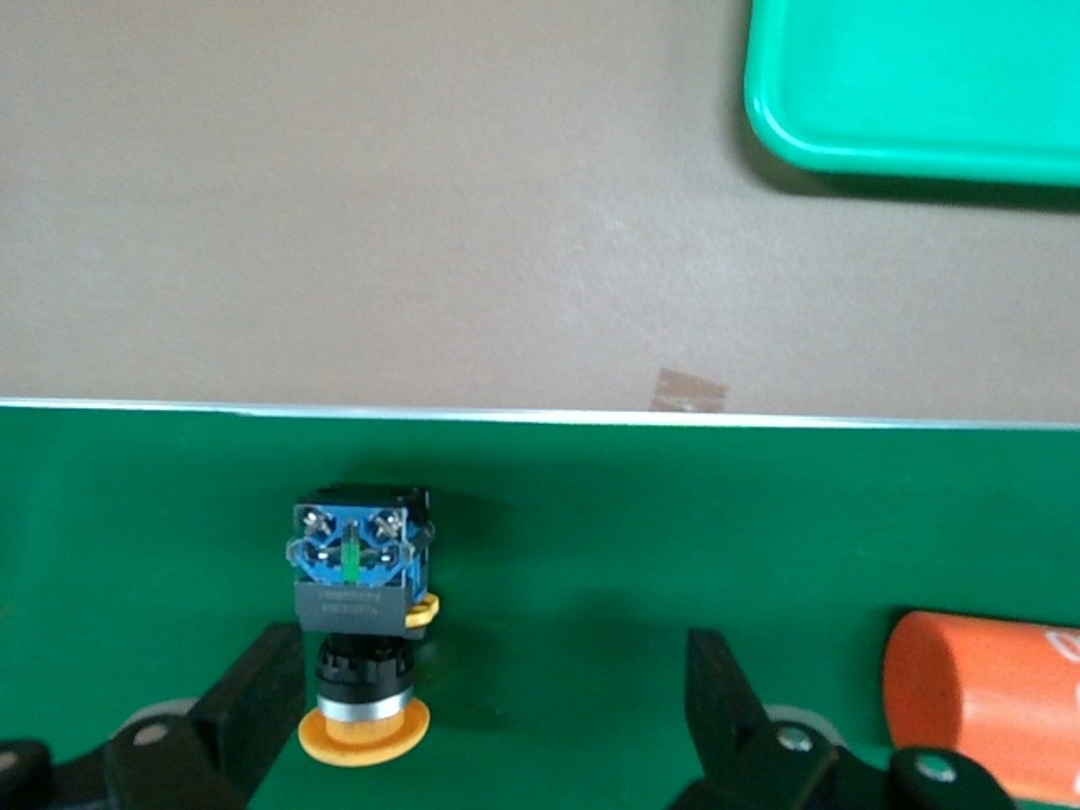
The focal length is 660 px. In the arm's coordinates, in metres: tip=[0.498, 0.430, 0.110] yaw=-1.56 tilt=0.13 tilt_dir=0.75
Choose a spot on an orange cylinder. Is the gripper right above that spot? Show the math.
Orange cylinder: pixel (976, 687)
Spot straight below the gripper: (521, 591)
Error right in the image ≈ 0.122 m
Error up in the image ≈ -0.014 m
Image right, in the arm's axes = (cos(yaw), sin(yaw)) = (cos(-1.56), sin(-1.56)) = (0.011, -1.000)
Image up, in the arm's axes = (-sin(yaw), cos(yaw)) = (1.000, 0.011)
Move = error right × image right + error up × image up = 0.122 × (0.011, -1.000) + (-0.014) × (1.000, 0.011) = (-0.013, -0.122) m
Goal = tip + move = (0.498, 0.430) + (-0.013, -0.122) = (0.485, 0.308) m
Length of the move = √((-0.013)² + (-0.122)²) = 0.123 m
Lined up (within 0.02 m)? 0.123 ≥ 0.02, so no
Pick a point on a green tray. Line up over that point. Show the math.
Green tray: pixel (920, 88)
Spot straight below the gripper: (521, 591)
Error right in the image ≈ 0.154 m
Error up in the image ≈ 0.182 m
Image right, in the arm's axes = (cos(yaw), sin(yaw)) = (cos(-1.56), sin(-1.56)) = (0.011, -1.000)
Image up, in the arm's axes = (-sin(yaw), cos(yaw)) = (1.000, 0.011)
Move = error right × image right + error up × image up = 0.154 × (0.011, -1.000) + 0.182 × (1.000, 0.011) = (0.184, -0.152) m
Goal = tip + move = (0.498, 0.430) + (0.184, -0.152) = (0.682, 0.278) m
Length of the move = √(0.184² + (-0.152)²) = 0.239 m
Lined up already (within 0.02 m)? 0.239 ≥ 0.02, so no
